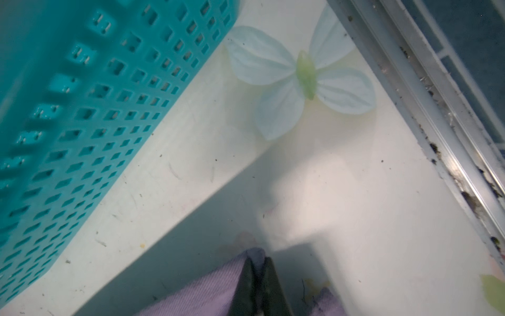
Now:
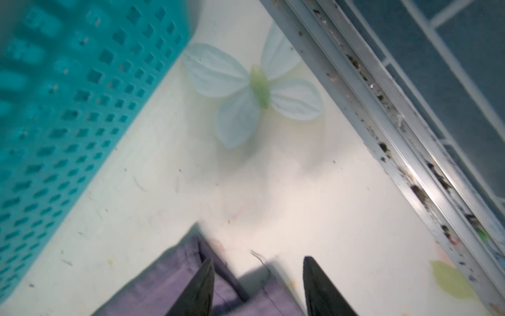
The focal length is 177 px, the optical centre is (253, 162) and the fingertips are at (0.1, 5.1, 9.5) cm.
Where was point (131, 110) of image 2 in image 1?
[173, 94]
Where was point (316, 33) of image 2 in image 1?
[369, 18]
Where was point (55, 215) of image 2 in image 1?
[95, 197]
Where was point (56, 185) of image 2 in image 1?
[101, 167]
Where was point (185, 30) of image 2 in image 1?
[234, 10]
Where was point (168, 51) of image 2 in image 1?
[215, 33]
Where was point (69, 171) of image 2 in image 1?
[113, 154]
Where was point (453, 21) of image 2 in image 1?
out of view
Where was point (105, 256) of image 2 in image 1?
[137, 240]
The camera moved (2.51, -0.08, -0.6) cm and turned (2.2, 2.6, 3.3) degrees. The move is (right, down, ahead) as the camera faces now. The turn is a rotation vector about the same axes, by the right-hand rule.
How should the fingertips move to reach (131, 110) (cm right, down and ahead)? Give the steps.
Match in image 1: (173, 94)
Lens distortion: small
Corrected for the turn = (173, 94) rotated by (-2.2, -2.6, -3.3) degrees = (161, 105)
Shift in x = 161 - 131 = 30 px
Pixels from centre = 161 - 253 = -92 px
Depth = (focal length * move right - pixels from centre * move ahead) / shift = (177 * 2.51 - (-92) * (-0.6)) / 30 = (444.27 - 55.2) / 30 = 389.07 / 30 = 13.0 cm
Right of the camera ≈ -9.0 cm
Down from the camera ≈ -3.5 cm
Offset = (right, down, depth) - fingertips = (-9.0, -3.5, 13.0) - (0.1, 5.1, 9.5) = (-9.1, -8.6, 3.5) cm
Is that point where the fingertips would close? no
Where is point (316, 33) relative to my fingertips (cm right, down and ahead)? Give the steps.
Match in image 1: (369, 18)
Lens distortion: small
Corrected for the turn = (369, 18) rotated by (-2.2, -2.6, -3.3) degrees = (347, 27)
Shift in x = 347 - 316 = 31 px
Pixels from centre = 347 - 253 = 94 px
Depth = (focal length * move right - pixels from centre * move ahead) / shift = (177 * 2.51 - 94 * (-0.6)) / 31 = (444.27 - (-56.4)) / 31 = 500.67 / 31 = 16.2 cm
Right of the camera ≈ 5.7 cm
Down from the camera ≈ -11.0 cm
Offset = (right, down, depth) - fingertips = (5.7, -11.0, 16.2) - (0.1, 5.1, 9.5) = (5.6, -16.1, 6.7) cm
Is that point where the fingertips would close? no
